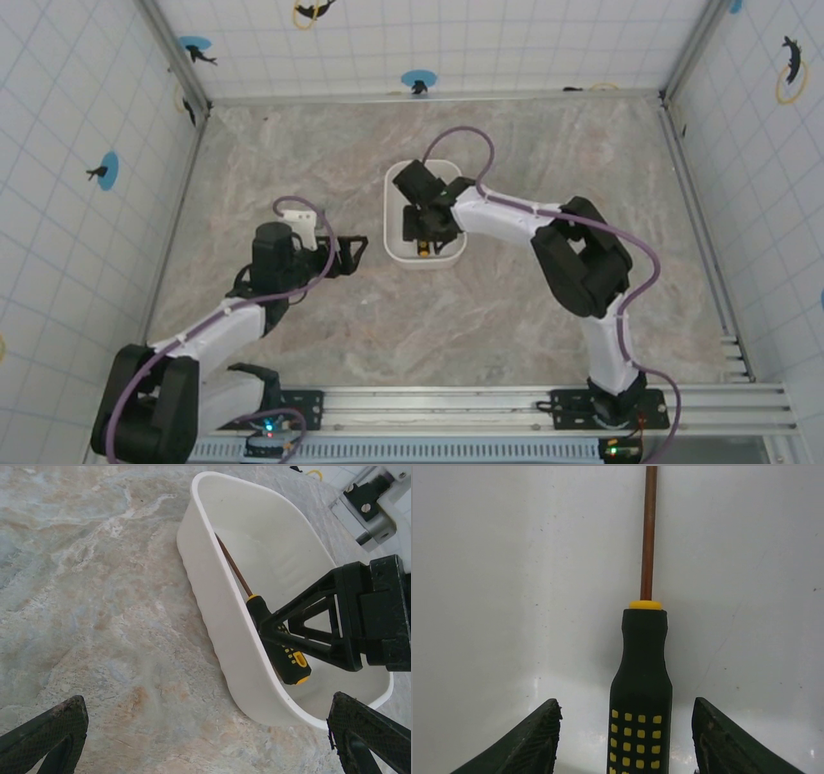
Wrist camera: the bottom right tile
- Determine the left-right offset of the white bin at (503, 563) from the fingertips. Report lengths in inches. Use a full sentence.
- With respect to the gripper tips, the lateral displacement of the white bin at (503, 563) is 2.6 in to the left.
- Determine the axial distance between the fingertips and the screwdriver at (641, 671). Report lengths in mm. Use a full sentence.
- To be level with the screwdriver at (641, 671), the gripper must still advance 7 mm.
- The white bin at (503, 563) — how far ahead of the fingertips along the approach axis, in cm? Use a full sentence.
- The approach depth from the fingertips to the white bin at (503, 563) is about 6.5 cm.
